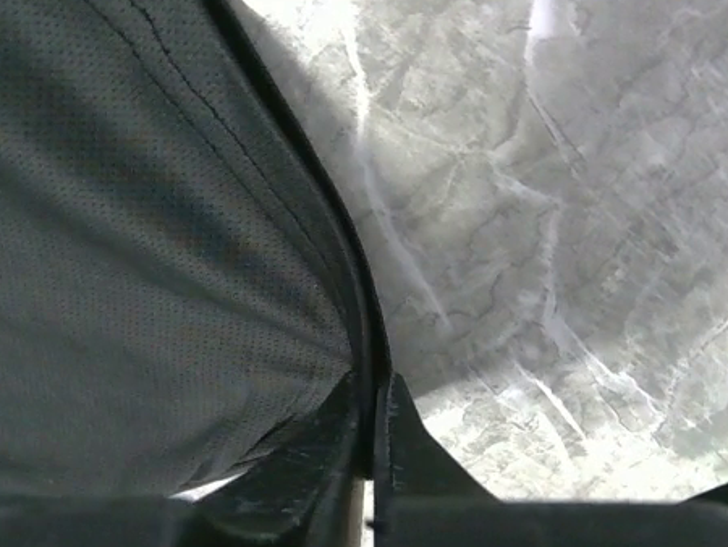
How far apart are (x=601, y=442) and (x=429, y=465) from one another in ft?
0.244

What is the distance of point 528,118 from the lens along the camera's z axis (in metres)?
0.106

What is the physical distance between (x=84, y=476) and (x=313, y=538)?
157 millimetres

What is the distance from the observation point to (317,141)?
0.383 ft

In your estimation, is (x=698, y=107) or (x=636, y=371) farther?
(x=636, y=371)

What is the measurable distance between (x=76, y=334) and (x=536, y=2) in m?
0.127

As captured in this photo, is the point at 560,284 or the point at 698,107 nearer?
the point at 698,107

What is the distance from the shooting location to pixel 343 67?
0.108 meters

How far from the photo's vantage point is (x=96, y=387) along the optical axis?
0.167 m

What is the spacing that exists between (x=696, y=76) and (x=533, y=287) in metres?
0.047

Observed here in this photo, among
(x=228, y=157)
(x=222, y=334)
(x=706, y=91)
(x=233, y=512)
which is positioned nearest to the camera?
(x=233, y=512)

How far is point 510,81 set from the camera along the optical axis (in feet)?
0.339

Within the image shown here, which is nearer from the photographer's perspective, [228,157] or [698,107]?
[698,107]

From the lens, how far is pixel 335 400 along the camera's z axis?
0.398 ft

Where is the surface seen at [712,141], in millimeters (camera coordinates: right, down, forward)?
(57, -21, 101)

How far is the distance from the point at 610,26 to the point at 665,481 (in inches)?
4.28

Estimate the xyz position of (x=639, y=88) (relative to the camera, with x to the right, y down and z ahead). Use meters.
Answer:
(0.043, -0.029, 0.099)

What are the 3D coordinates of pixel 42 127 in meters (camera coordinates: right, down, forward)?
(-0.061, -0.028, 0.125)

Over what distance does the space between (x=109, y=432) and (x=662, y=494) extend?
147 millimetres

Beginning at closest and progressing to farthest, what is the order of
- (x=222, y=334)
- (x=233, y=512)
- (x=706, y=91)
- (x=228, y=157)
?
(x=233, y=512)
(x=706, y=91)
(x=228, y=157)
(x=222, y=334)

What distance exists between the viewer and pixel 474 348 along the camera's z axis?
137 millimetres

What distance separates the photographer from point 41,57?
11.7 cm

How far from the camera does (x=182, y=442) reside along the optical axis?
17.3 centimetres
